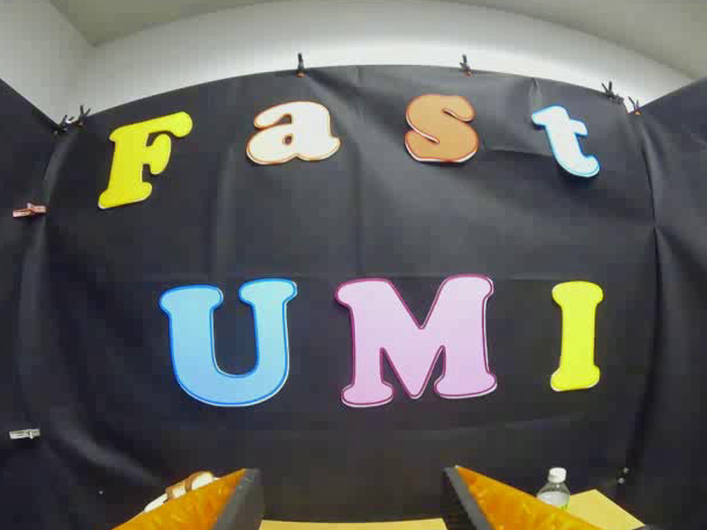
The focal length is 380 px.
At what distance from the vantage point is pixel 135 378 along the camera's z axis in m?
0.774

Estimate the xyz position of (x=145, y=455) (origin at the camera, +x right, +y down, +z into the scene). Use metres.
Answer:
(-0.533, 0.523, 0.737)

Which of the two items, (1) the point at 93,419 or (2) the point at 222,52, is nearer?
(1) the point at 93,419

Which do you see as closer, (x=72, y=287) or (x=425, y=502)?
(x=425, y=502)

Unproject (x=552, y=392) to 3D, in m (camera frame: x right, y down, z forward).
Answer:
(0.461, 0.319, 0.743)

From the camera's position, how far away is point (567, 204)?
836mm

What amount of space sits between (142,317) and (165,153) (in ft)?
1.610

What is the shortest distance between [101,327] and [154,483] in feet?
1.587

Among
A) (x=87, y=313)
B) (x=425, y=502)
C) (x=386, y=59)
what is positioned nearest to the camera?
(x=425, y=502)

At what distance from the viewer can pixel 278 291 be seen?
805 millimetres

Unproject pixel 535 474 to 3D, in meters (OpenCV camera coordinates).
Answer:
(0.444, 0.555, 0.699)

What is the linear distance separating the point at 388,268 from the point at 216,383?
0.479 m

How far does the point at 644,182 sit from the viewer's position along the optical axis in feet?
2.764

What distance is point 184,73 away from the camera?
98.7cm

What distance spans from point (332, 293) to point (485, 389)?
411mm

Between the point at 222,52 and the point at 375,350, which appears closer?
the point at 375,350

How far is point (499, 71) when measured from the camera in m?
0.933

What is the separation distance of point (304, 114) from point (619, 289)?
935 mm

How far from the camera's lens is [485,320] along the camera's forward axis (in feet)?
2.568

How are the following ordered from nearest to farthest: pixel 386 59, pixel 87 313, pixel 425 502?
pixel 425 502 < pixel 87 313 < pixel 386 59

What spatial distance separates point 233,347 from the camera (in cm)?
78.4

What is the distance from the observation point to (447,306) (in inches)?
31.11

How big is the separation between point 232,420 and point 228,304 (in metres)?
0.300
